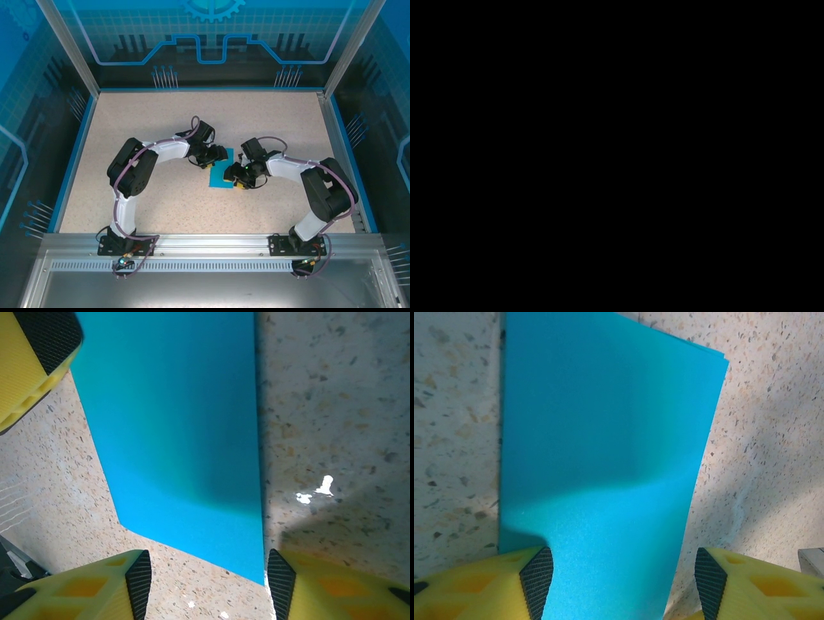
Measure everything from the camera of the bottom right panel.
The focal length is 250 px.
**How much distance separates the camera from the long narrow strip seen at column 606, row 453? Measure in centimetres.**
9 centimetres

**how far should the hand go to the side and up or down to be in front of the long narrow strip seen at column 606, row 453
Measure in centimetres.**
1 centimetre to the left, 3 centimetres up

